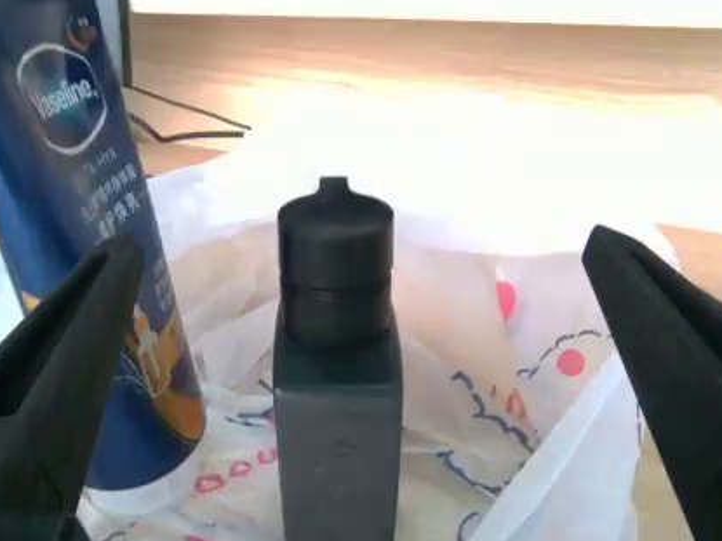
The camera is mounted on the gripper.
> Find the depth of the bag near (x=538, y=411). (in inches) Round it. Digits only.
9
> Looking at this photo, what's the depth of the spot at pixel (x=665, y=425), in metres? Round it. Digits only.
0.10
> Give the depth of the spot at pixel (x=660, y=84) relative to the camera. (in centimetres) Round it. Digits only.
39
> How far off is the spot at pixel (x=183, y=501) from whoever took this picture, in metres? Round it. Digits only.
0.20
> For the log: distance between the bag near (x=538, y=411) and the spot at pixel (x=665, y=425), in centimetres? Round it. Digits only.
13
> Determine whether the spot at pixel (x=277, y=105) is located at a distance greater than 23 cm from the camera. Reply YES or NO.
YES
